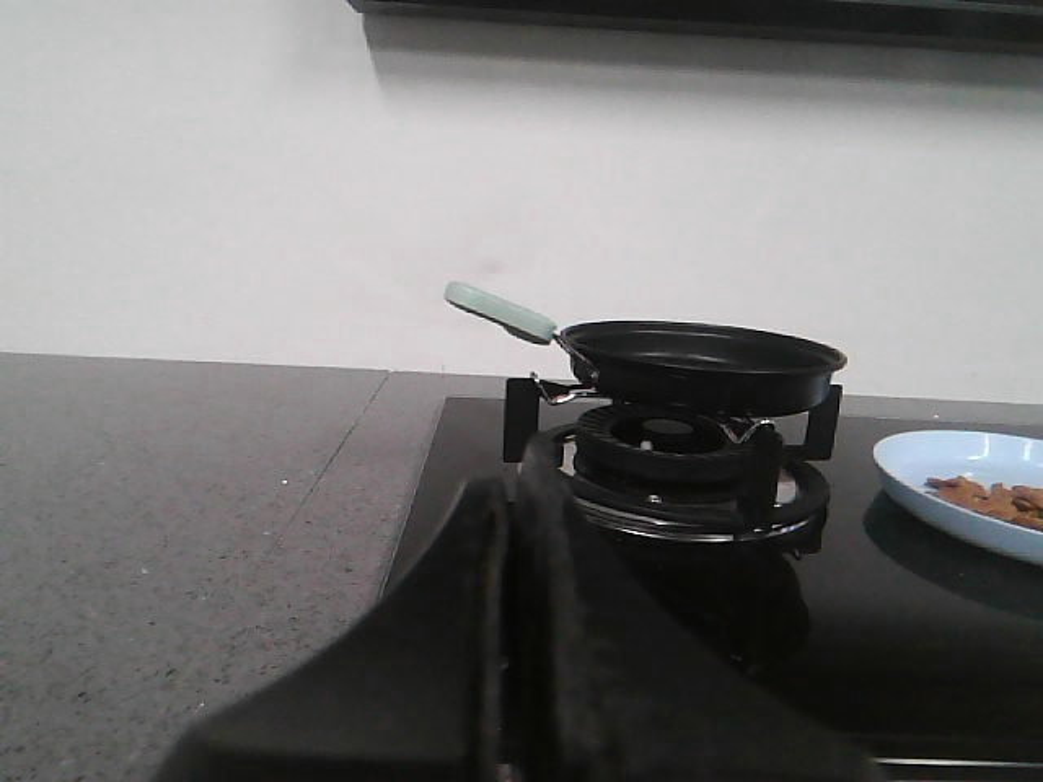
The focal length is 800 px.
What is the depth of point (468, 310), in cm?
42.0
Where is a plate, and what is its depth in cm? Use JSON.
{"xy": [910, 456], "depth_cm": 53.1}
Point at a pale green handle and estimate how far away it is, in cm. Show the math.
Pixel: (527, 325)
Opposite edges: (445, 290), (555, 336)
Span in pixels = √((555 - 445)² + (336 - 290)²) = 119 px
True span ≈ 6.4 cm
Depth = focal length · true span / span in pixels = 800 · 6.4 / 119 = 43.0 cm
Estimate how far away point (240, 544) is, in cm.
39.4
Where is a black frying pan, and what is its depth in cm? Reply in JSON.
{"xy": [616, 365], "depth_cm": 41.7}
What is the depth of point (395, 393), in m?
0.684
